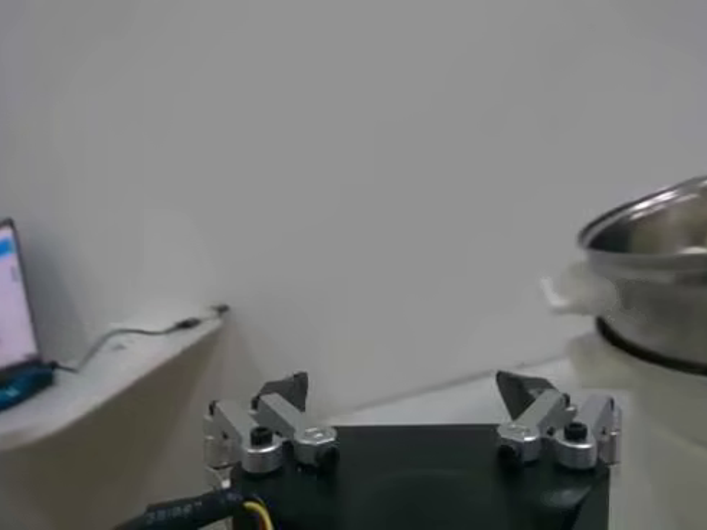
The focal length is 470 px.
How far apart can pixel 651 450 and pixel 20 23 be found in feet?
3.207

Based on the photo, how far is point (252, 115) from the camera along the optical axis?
0.703m

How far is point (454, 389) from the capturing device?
0.690 meters

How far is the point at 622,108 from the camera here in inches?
23.08

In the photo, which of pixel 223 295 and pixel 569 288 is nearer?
pixel 569 288

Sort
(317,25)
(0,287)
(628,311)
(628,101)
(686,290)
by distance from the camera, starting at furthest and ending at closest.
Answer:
(0,287) > (317,25) > (628,101) > (628,311) > (686,290)

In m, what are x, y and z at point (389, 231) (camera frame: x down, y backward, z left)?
(-0.049, -0.692, -0.053)

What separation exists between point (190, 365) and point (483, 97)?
0.619m

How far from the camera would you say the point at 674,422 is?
299 millimetres

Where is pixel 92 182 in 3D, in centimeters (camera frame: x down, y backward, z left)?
(-13.4, -78.4, 42.1)

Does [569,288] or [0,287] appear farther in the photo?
[0,287]

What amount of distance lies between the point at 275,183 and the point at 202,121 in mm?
144

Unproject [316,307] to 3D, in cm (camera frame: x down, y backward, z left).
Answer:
(6.6, -73.9, 5.7)

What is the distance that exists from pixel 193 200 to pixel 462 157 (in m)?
0.416

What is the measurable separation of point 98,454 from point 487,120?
0.874m

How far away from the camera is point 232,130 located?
714 millimetres

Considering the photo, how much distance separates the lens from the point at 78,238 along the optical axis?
81.1 cm

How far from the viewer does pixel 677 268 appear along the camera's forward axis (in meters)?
0.249

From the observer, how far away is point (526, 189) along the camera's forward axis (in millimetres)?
637

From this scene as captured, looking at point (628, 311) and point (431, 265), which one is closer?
point (628, 311)

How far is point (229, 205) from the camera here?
0.740 meters

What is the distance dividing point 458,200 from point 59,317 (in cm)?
71.0

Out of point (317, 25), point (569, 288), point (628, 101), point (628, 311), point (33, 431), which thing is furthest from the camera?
point (317, 25)
